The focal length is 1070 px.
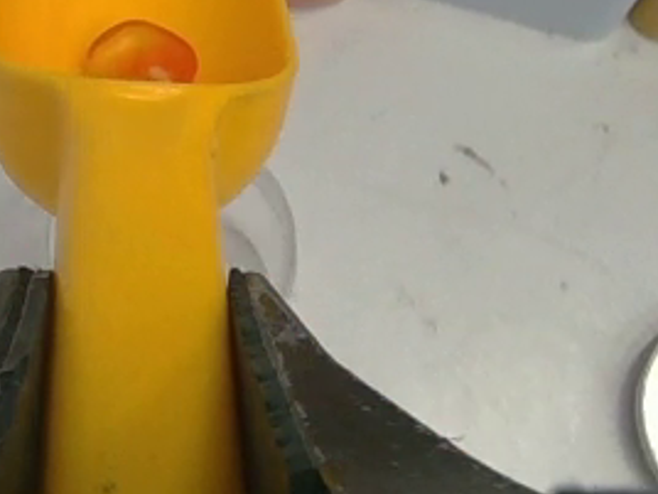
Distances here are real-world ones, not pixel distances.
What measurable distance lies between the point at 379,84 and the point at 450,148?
3.9cm

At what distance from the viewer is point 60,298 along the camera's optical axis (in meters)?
0.122

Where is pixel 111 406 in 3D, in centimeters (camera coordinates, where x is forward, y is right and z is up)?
(11.4, -2.3, -1.7)

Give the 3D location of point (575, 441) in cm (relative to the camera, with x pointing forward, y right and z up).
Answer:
(40.5, 8.5, -6.8)

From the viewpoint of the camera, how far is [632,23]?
47.4 cm

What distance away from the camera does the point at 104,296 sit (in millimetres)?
120

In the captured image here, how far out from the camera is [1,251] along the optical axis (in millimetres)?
393

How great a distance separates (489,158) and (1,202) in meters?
0.194

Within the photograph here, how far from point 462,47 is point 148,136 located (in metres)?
0.341

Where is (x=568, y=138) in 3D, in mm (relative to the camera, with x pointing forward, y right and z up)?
(448, 94, 44)

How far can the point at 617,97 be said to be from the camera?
459 mm

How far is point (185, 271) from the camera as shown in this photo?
0.406 feet

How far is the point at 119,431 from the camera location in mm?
112

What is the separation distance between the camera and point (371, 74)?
1.462 feet

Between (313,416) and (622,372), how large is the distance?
1.118 feet

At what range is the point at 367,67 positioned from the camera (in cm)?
44.6
